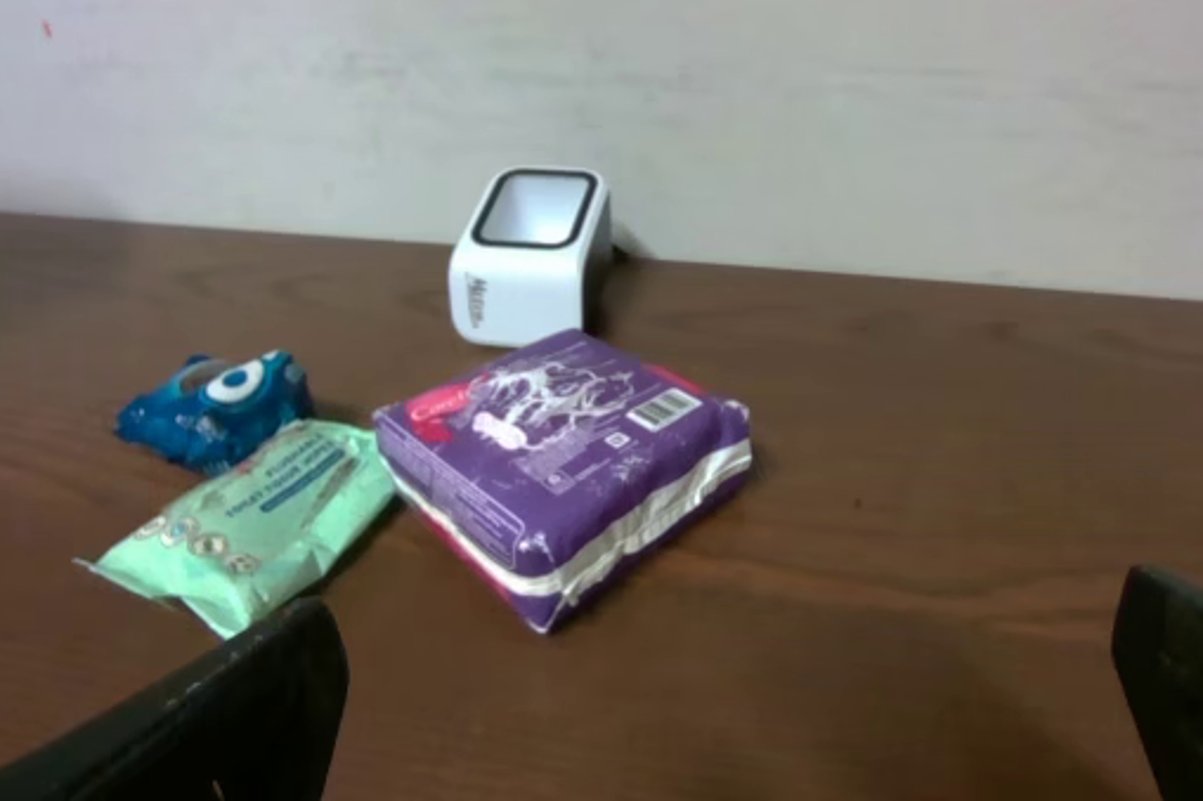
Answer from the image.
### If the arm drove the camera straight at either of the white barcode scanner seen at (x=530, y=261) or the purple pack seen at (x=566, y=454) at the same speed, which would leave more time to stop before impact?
The white barcode scanner

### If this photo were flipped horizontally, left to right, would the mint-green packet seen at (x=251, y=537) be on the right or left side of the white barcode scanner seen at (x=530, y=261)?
Right

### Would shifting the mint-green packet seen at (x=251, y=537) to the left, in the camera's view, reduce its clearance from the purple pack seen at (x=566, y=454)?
No

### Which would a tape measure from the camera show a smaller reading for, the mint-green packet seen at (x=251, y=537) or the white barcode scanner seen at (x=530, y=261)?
The mint-green packet

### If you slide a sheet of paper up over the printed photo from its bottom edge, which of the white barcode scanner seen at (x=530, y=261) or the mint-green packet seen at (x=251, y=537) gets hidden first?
The mint-green packet

